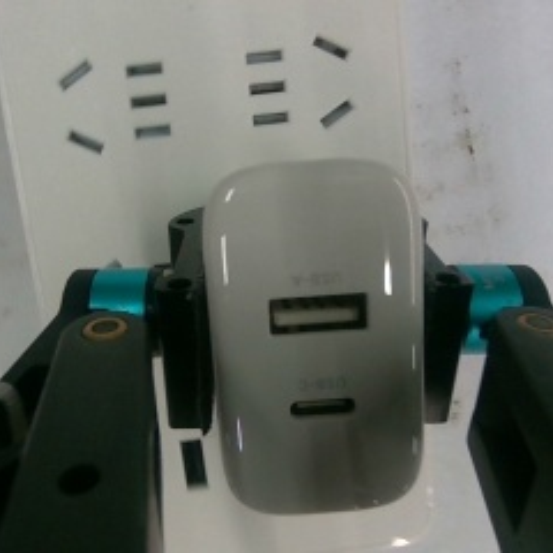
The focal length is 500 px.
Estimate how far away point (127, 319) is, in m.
0.076
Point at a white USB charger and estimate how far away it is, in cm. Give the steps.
Pixel: (319, 335)
Endpoints: (306, 163), (331, 510)
Size in the image = sqrt((331 - 306)^2 + (510 - 163)^2) = 348 px
True size: about 5.7 cm
Depth = focal length * true size / size in the image = 500 * 5.7 / 348 = 8.2 cm
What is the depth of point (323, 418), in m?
0.079
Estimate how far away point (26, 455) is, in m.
0.052
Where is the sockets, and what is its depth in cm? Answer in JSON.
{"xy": [146, 104], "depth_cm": 10.6}
